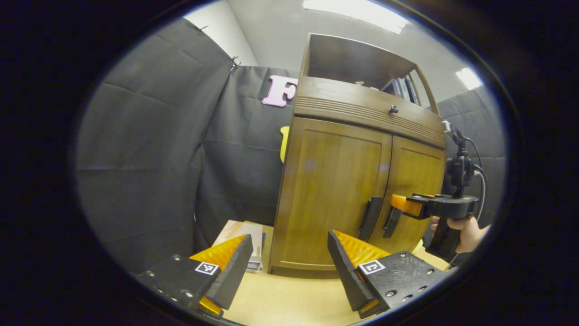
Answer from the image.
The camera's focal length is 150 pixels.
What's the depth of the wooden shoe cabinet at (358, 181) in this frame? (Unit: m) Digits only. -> 0.144
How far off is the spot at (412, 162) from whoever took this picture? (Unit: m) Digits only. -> 0.133
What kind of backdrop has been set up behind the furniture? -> Dark fabric sheets are hung up behind the furniture.
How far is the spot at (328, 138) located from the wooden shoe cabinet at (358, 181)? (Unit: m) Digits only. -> 0.062
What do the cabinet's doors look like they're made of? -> The doors look like they're made of wood.
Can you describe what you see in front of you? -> A brown cabinet with two doors, a drawer and an open upper section stands in front of dark hanging fabric. My two black gripper fingers with orange inner surfaces are at the bottom of the view, and on the right someone's hand is holding another black and orange gripper. A pink letter F is on the dark backdrop to the left of the cabinet.
